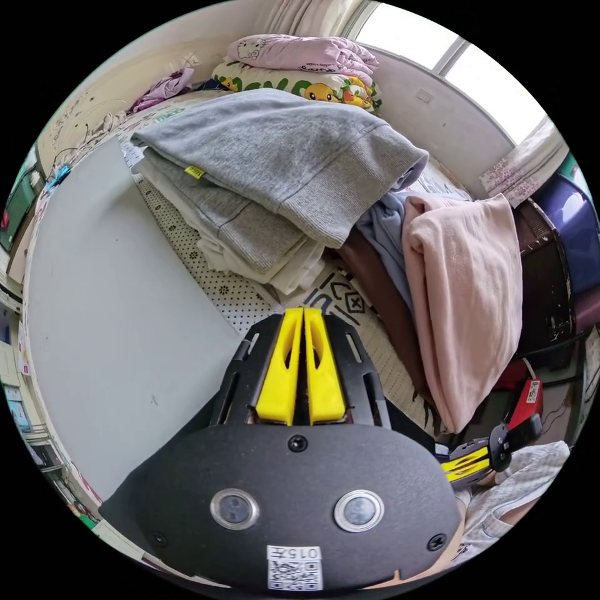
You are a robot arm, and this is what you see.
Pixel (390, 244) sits 18.5 cm from the camera.
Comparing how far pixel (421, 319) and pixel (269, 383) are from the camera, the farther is pixel (421, 319).
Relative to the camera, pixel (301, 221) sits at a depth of 15.1 cm.
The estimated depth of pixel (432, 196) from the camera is 15.7 cm.
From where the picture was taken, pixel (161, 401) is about 14.0 cm away.
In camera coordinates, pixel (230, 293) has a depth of 19.3 cm.
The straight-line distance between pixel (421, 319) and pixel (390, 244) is 9.5 cm.
